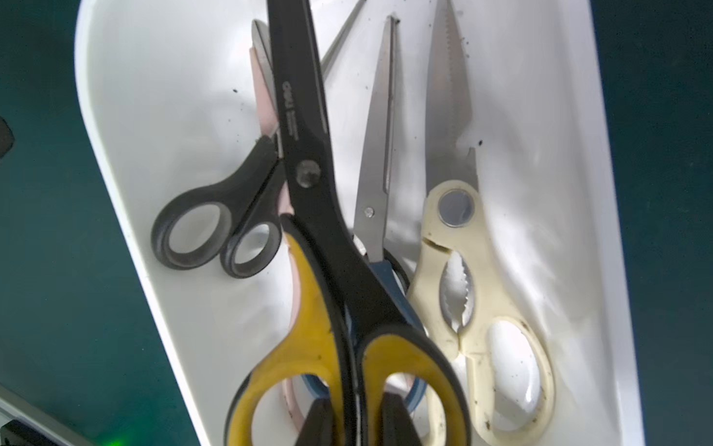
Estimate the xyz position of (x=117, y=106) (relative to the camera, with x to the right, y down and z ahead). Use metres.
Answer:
(-0.094, -0.042, 0.124)

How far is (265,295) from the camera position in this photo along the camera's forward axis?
179 mm

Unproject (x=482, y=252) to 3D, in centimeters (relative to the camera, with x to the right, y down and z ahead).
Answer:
(5.5, 1.3, 14.7)

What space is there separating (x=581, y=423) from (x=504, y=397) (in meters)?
0.032

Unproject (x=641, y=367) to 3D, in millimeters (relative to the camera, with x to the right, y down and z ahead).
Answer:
(128, 61, 153)

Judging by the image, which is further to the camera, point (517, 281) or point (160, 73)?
point (517, 281)

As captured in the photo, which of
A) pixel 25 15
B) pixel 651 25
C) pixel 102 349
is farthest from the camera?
pixel 102 349

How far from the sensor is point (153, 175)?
135 millimetres

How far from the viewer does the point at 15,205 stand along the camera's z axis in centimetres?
23.3

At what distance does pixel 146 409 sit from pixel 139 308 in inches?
3.20

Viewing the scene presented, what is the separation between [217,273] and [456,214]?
0.114 meters

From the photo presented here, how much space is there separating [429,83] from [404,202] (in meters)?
0.050

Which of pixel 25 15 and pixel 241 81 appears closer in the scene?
pixel 241 81

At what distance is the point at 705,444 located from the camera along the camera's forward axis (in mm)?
152

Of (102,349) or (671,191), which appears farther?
(102,349)

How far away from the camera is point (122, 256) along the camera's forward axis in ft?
0.710

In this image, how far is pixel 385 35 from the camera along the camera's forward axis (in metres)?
0.152

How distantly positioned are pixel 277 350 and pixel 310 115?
0.057 metres

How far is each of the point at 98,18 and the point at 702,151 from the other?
8.94 inches

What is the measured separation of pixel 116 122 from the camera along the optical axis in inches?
4.90

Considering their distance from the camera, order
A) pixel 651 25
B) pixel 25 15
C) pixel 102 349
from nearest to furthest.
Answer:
pixel 651 25 → pixel 25 15 → pixel 102 349

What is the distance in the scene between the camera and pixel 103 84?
0.392 ft

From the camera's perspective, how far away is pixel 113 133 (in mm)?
124
